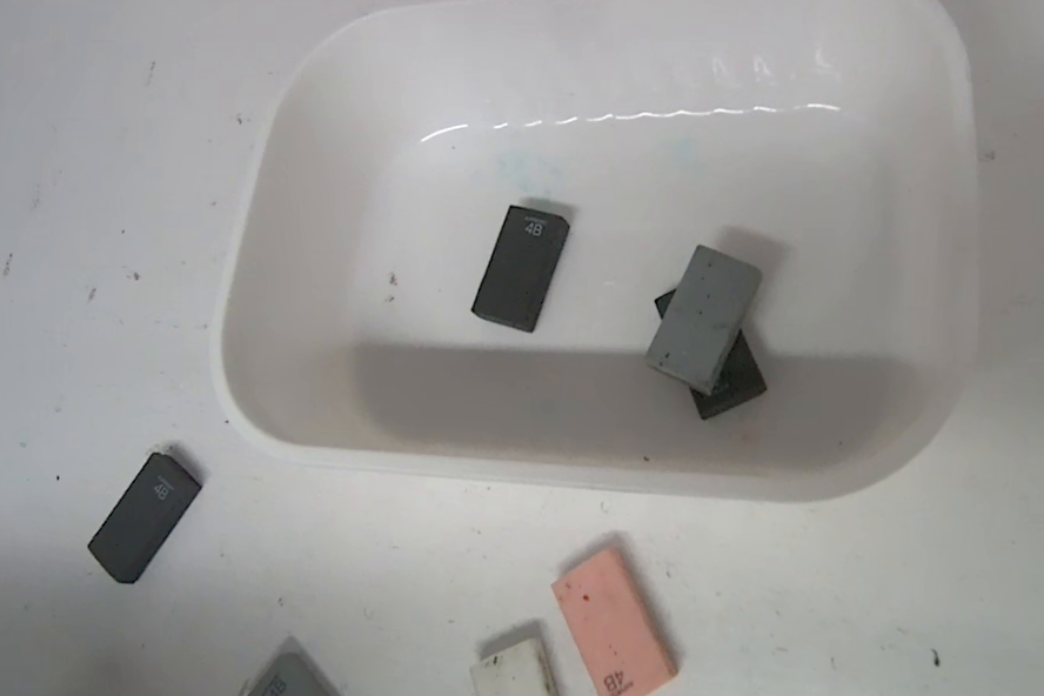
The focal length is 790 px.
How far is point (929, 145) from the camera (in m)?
0.257
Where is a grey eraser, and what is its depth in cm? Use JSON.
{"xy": [703, 312], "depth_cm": 27.4}
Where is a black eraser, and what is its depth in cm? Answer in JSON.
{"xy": [521, 267], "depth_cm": 31.0}
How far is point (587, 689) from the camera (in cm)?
26.8
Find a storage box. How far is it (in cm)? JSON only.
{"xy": [268, 241], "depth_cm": 29.4}
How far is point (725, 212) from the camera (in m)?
0.305
